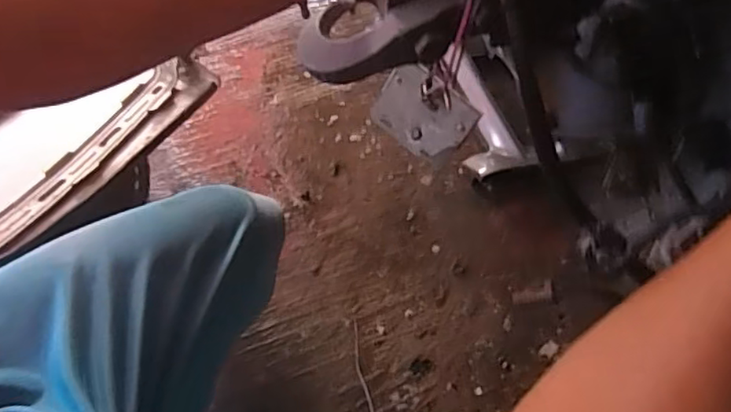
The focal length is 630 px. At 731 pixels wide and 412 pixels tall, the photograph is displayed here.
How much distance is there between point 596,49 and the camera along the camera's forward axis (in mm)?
392

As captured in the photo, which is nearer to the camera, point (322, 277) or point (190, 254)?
point (190, 254)

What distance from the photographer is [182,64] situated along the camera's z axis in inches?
32.42

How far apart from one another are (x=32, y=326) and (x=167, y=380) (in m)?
0.12

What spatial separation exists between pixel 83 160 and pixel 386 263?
426 millimetres

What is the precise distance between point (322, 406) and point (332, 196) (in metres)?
0.34

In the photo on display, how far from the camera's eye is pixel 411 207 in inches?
38.52

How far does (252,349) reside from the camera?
2.759 feet

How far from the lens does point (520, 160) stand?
3.233 feet

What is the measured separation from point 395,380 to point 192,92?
17.79 inches

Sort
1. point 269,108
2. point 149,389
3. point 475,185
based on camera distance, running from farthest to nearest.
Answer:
point 269,108 > point 475,185 > point 149,389

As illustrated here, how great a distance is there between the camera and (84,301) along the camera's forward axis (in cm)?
54.2

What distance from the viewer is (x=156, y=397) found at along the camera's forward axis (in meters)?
0.52

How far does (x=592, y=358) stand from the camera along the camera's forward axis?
0.720 feet

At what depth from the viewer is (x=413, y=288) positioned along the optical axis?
88.6 centimetres

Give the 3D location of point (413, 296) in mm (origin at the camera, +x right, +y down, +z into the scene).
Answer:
(68, 127, 880)

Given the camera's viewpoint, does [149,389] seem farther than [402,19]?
Yes

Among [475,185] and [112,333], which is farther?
[475,185]

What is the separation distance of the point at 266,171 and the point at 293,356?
13.08 inches

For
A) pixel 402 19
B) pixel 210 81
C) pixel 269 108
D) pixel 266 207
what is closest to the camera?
pixel 402 19

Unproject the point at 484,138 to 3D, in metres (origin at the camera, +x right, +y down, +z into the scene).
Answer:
(0.201, -0.113, 1.055)

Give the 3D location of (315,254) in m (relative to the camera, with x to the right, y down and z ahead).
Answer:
(-0.074, 0.072, 0.932)

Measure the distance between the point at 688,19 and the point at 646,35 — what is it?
0.083 feet
